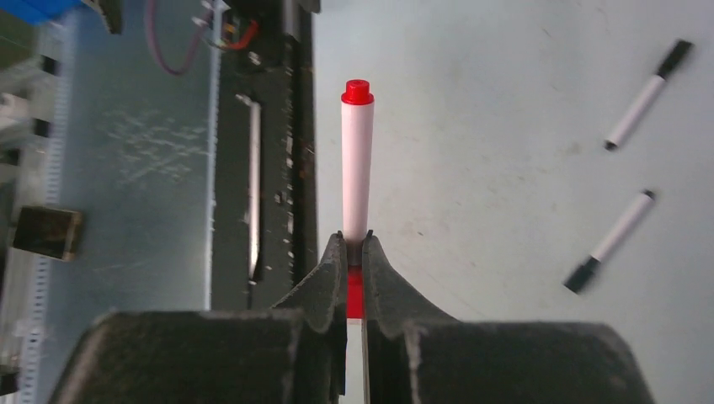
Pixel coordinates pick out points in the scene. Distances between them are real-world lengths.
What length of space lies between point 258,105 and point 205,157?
0.104 m

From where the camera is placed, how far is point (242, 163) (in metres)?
0.469

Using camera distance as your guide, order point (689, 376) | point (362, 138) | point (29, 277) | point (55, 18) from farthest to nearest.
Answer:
point (55, 18) > point (29, 277) > point (689, 376) > point (362, 138)

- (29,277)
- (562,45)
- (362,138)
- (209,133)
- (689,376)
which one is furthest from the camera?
(29,277)

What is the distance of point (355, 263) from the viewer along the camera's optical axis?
11.0 centimetres

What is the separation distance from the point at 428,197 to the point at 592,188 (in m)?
0.146

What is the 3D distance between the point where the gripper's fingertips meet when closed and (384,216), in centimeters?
24.1

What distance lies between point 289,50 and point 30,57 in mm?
624

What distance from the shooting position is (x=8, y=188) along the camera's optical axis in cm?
68.7

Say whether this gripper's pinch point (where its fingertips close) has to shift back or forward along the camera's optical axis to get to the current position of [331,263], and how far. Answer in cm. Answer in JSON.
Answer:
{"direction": "back", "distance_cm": 3.9}

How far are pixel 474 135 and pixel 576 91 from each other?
0.099 m

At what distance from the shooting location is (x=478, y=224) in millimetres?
351

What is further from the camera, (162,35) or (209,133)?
(162,35)

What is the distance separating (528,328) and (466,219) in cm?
33.5

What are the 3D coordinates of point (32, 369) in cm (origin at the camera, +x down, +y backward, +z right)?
(26.2, -56.2, -51.1)

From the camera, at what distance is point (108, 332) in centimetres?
3.3

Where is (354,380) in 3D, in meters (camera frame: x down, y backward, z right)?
(0.046, -0.093, -0.002)

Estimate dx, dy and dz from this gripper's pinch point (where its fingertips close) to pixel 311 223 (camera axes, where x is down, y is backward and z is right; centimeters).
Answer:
(0.8, -27.7, -5.6)

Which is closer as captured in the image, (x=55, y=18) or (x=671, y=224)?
(x=671, y=224)

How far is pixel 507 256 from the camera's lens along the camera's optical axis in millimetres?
337

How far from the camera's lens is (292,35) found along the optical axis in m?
0.476

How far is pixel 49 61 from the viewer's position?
2.182 feet

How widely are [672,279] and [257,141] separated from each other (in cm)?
44.5

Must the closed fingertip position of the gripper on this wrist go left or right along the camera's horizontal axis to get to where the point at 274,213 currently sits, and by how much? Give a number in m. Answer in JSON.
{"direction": "left", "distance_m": 0.103}

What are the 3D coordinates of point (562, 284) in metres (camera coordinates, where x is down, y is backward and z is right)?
(0.072, -0.317, 0.178)

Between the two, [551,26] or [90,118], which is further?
[90,118]

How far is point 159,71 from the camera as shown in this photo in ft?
1.843
